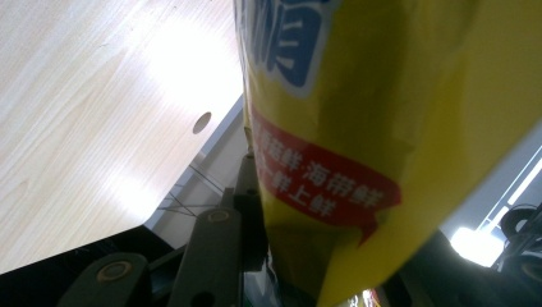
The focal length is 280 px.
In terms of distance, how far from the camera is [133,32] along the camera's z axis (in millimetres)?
253

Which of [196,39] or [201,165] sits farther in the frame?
[201,165]

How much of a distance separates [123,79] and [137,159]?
0.537 ft

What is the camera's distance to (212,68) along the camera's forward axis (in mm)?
429

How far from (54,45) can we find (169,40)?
0.121 m

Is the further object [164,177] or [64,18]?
[164,177]

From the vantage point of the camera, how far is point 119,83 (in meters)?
0.283

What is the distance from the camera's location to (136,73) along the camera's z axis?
29.3 cm

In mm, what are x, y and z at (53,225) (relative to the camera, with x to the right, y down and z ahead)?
(-269, 90, 342)

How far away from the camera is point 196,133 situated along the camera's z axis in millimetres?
550

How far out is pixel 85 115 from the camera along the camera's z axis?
0.887 feet

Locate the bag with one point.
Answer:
(384,115)

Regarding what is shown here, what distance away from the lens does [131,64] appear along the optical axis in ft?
0.910

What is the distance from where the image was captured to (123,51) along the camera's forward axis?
0.258 m

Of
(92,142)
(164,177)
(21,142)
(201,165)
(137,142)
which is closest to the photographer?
(21,142)

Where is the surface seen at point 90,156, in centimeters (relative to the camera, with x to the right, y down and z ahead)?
(-20.7, 0.4, 31.8)

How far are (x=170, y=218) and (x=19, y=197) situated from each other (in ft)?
5.011

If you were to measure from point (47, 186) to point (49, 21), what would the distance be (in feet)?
0.602
